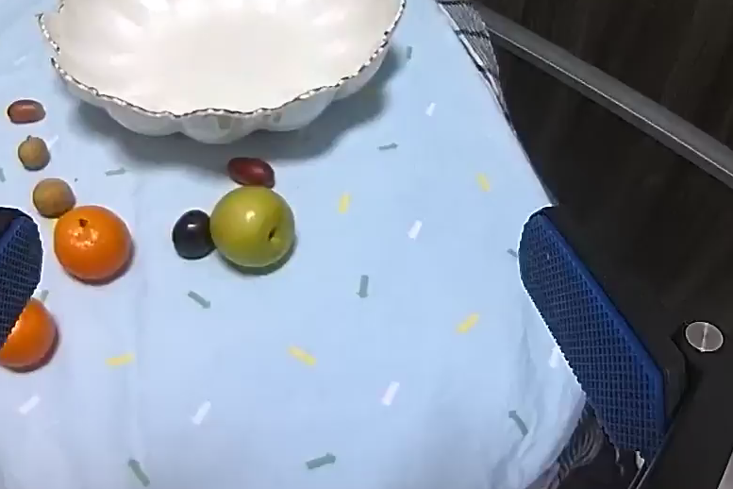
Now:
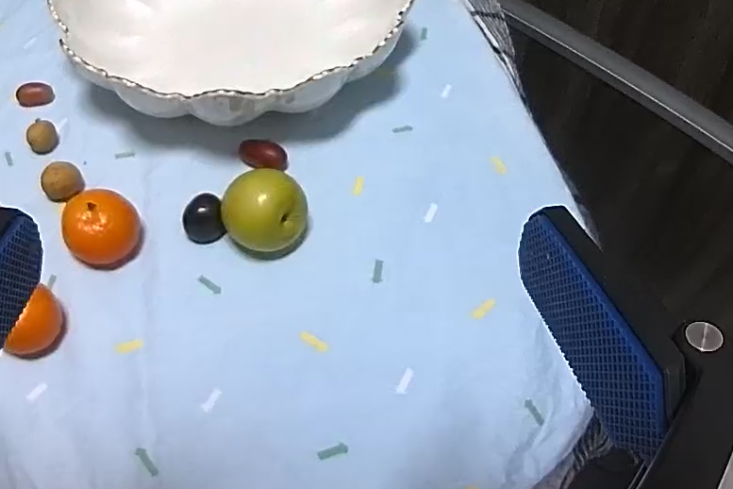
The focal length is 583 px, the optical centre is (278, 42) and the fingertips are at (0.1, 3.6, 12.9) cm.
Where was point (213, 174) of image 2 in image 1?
[202, 191]
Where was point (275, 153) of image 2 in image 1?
[263, 171]
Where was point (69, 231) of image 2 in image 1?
[61, 246]
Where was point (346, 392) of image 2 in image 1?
[333, 404]
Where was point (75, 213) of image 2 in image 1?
[67, 229]
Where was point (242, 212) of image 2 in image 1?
[231, 228]
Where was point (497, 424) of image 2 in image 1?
[483, 435]
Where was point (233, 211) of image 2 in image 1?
[221, 228]
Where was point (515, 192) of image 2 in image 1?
[500, 207]
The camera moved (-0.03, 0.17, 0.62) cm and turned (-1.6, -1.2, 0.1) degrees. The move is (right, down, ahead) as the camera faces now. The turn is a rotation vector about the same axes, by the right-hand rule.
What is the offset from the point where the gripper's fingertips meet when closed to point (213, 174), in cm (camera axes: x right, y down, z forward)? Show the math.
In image 1: (202, 191)
Lens distortion: small
Corrected for the turn = (202, 191) rotated by (1.6, 1.2, -0.1) degrees = (215, 174)
Disparity in x = 215 − 213 = 2 px, too small to triangulate
Estimated depth ≈ 37.4 cm
Right of the camera ≈ -4.3 cm
Down from the camera ≈ 8.6 cm
Offset = (right, down, depth) − fingertips = (-4.3, 8.6, 37.4) − (0.1, 3.6, 12.9) = (-4.4, 5.0, 24.5) cm
Would the fingertips close on that exact spot? no
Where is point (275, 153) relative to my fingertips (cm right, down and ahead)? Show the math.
In image 1: (263, 171)
Lens distortion: small
Corrected for the turn = (263, 171) rotated by (1.6, 1.2, -0.1) degrees = (275, 154)
Disparity in y = 154 − 153 = 1 px, too small to triangulate
Estimated depth ≈ 36.9 cm
Right of the camera = (x − centre x) × depth / focal length = (275 − 278) × 36.9 / 583 = -0.2 cm
Down from the camera = (y − centre y) × depth / focal length = (153 − 42) × 36.9 / 583 = 7.0 cm
Offset = (right, down, depth) − fingertips = (-0.2, 7.0, 36.9) − (0.1, 3.6, 12.9) = (-0.3, 3.4, 24.0) cm
Would the fingertips close on that exact spot? no
